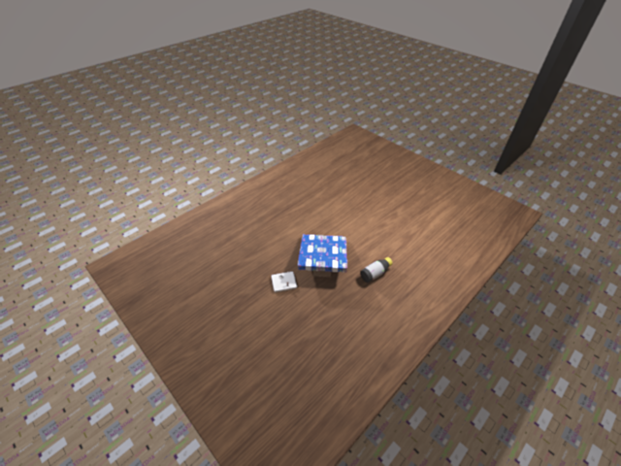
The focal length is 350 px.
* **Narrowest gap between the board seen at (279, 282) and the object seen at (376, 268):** 21.4 centimetres
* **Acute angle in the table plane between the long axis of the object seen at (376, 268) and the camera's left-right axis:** 35°
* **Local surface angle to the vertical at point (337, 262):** 75°
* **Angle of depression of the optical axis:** 46°
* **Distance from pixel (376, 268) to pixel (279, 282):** 31.8 centimetres
